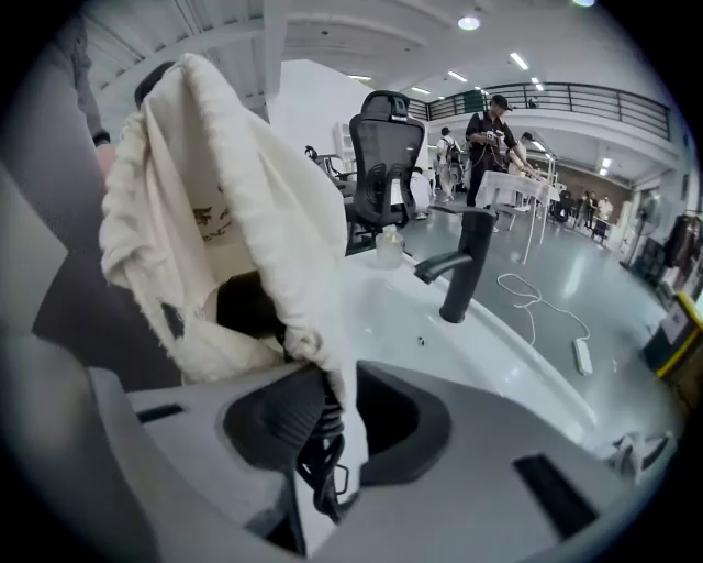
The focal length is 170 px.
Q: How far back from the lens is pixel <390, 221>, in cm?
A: 101.5 cm
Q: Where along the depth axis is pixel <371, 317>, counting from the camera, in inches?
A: 11.4 in
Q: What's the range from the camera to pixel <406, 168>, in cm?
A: 93.7 cm
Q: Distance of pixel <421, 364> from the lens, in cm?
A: 20.0 cm
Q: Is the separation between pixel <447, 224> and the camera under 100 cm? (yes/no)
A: no
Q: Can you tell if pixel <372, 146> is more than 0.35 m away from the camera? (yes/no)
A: yes
